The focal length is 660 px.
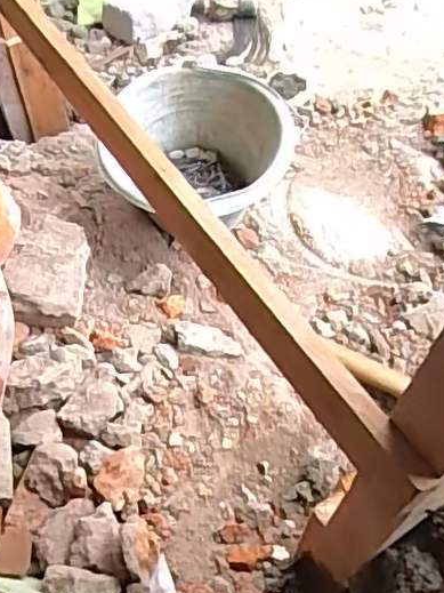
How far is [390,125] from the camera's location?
1.20 m

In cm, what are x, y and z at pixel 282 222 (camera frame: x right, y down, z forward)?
(9.4, -11.9, 105.5)

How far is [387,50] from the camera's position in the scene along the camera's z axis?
1.35 m

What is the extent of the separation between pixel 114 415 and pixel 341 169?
613mm

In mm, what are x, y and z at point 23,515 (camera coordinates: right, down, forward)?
(-211, 231, 690)

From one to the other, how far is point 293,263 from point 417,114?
17.03 inches

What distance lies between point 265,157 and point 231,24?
53.2 cm

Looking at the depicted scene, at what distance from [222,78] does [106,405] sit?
49.8 cm

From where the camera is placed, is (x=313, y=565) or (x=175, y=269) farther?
(x=175, y=269)

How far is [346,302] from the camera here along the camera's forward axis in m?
0.96

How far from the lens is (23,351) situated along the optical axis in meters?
0.81

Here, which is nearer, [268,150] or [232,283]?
[232,283]

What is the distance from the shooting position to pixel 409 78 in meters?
1.32

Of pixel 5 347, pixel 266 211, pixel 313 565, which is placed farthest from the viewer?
pixel 266 211

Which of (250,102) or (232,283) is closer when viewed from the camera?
(232,283)

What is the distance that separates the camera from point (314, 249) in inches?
40.64

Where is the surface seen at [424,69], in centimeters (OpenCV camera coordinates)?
(39.8, -45.2, 133.1)

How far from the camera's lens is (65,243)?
0.86m

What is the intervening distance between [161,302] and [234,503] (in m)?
0.28

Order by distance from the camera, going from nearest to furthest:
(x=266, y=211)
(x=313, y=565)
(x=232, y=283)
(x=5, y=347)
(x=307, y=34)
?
(x=232, y=283)
(x=5, y=347)
(x=313, y=565)
(x=266, y=211)
(x=307, y=34)

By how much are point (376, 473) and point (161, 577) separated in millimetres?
341

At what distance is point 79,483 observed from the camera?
692 mm

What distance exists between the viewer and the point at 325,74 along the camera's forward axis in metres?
1.30
